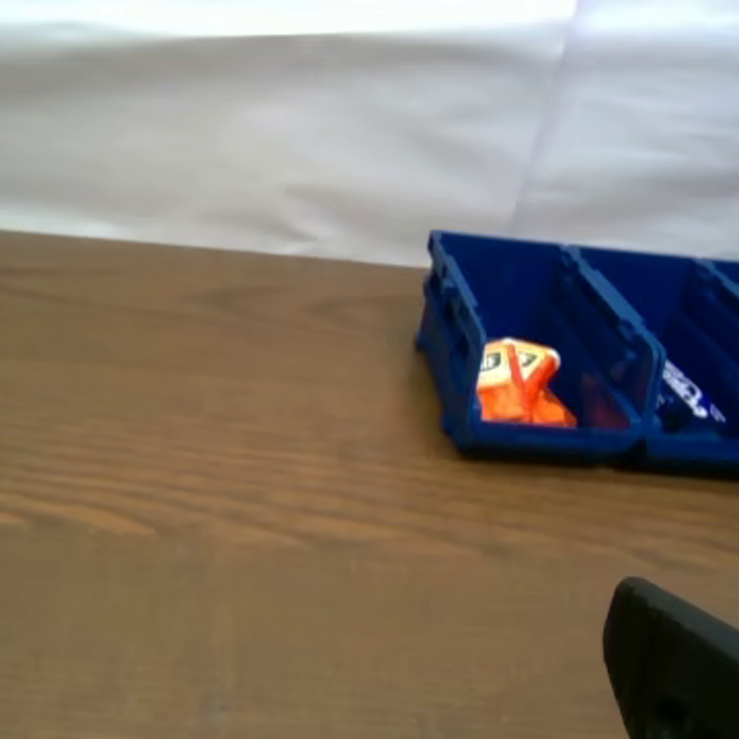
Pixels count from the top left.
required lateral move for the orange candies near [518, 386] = right
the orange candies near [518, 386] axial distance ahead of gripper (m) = 0.28
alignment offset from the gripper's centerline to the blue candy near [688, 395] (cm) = right: 24, then down: 12
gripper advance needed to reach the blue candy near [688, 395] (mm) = 305
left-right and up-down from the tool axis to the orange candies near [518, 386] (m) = right: 0.13, then down: 0.11
